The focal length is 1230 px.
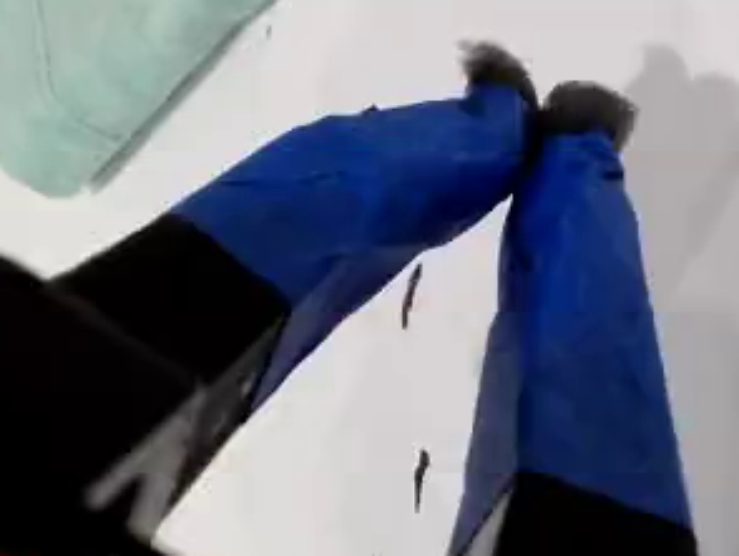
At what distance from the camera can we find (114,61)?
0.841ft

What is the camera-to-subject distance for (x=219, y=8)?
23.7cm

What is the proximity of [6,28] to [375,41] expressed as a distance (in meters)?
0.121

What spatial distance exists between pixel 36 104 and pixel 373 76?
0.329 ft

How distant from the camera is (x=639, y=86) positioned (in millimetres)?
173

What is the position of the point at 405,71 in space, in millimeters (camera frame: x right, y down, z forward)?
(6, -34, 204)

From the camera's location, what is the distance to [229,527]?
0.237 metres

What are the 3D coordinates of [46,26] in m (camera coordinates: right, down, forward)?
(-0.070, -0.055, 0.281)

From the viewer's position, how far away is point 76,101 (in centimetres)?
26.7

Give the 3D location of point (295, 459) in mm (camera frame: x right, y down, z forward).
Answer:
(-13, 32, 224)

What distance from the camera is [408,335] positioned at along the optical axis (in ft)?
0.677

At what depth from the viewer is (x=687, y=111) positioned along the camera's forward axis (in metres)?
0.168

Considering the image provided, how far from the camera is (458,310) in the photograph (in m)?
0.199

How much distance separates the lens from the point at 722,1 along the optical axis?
164 millimetres

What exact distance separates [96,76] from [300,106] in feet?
0.194
